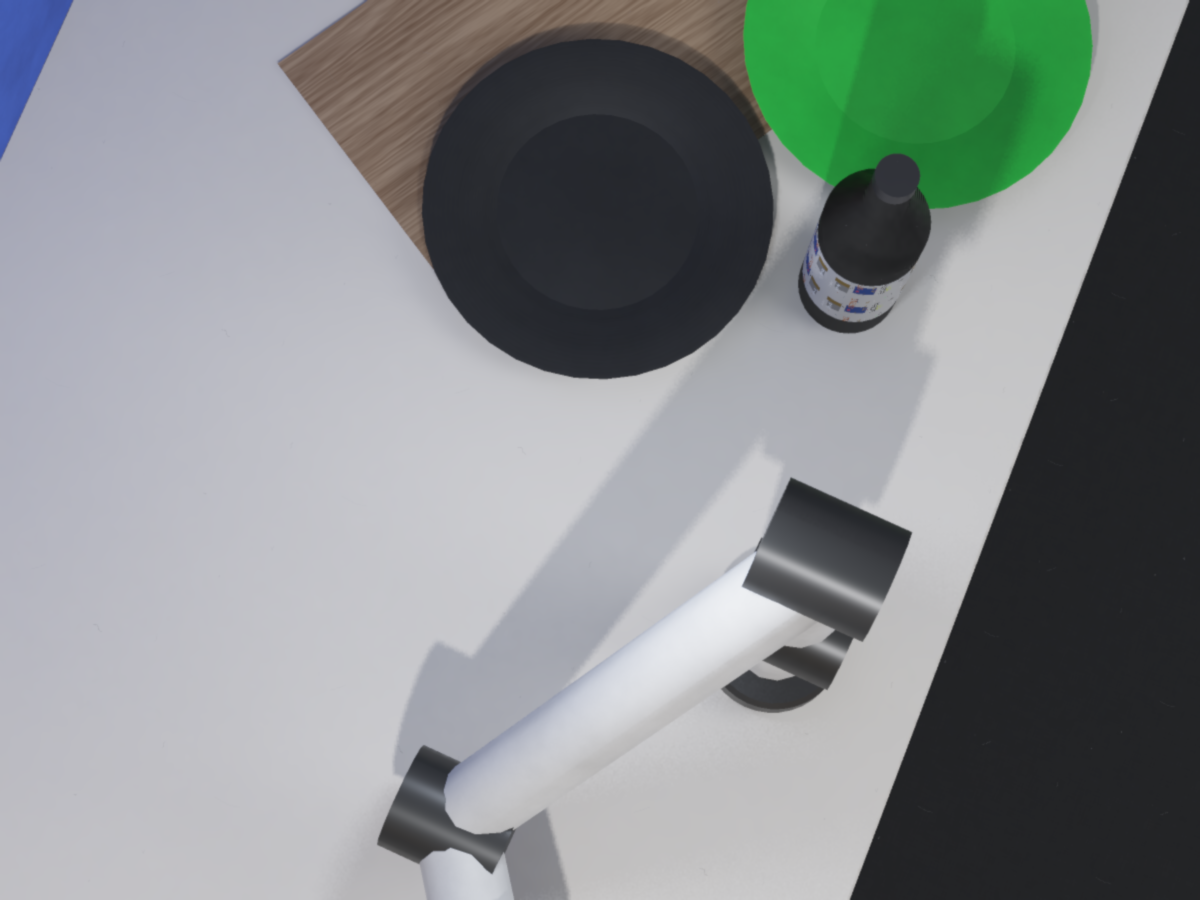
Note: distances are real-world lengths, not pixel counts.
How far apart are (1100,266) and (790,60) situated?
3.304 ft

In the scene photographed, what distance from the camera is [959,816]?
119.62 inches

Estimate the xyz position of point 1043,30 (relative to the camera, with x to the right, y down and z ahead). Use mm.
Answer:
(340, -322, 2239)

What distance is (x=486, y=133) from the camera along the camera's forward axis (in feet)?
7.26

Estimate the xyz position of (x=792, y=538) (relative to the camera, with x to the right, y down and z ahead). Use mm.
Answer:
(118, 54, 1791)

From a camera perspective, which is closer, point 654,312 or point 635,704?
point 635,704

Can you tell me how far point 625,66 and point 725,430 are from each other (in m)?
0.29

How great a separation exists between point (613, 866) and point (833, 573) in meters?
0.43

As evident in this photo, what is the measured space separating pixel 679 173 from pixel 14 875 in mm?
717

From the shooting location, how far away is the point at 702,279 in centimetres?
219.7

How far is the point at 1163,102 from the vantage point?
3.19m

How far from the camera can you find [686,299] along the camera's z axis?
2.19 meters

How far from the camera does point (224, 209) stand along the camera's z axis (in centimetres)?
221.0

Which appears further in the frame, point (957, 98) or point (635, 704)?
point (957, 98)

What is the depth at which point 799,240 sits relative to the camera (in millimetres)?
2217

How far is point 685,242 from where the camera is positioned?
7.243 ft
